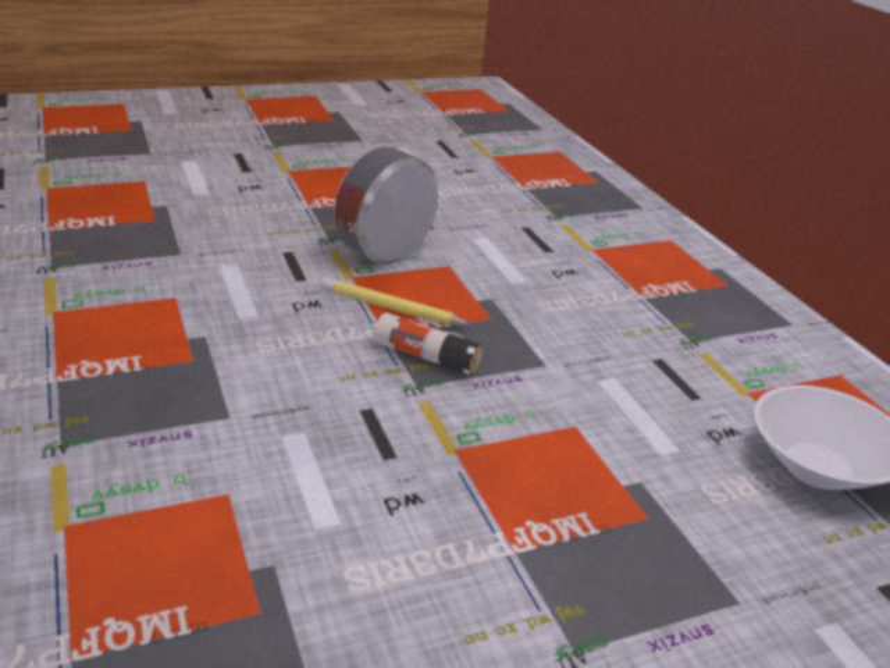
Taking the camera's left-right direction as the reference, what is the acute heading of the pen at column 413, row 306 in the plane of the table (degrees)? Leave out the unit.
22
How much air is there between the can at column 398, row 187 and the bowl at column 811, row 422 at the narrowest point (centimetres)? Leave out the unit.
29.1
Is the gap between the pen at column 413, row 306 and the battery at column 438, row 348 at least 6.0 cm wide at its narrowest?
No
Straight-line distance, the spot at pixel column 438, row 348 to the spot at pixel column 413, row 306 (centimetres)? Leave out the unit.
6.5
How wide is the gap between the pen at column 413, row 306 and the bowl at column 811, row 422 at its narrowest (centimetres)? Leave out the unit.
19.6
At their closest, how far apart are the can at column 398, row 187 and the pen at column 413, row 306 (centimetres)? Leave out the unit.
3.1
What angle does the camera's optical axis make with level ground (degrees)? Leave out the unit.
33
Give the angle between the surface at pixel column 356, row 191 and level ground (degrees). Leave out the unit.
58
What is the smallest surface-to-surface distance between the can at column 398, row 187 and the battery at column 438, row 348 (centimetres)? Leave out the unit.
8.2
